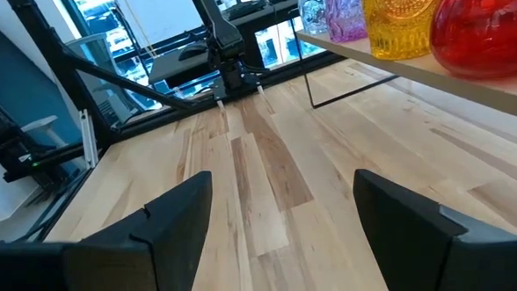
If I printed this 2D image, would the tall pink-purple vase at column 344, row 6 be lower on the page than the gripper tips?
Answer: no
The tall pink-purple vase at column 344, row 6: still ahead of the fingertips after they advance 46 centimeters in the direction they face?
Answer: no
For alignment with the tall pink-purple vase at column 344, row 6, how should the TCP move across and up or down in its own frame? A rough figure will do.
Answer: right: 8 centimeters; up: 8 centimeters
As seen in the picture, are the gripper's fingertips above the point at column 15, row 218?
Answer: yes
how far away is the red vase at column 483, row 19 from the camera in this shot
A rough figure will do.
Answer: 15 centimeters
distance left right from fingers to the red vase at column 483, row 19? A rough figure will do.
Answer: right: 11 centimeters
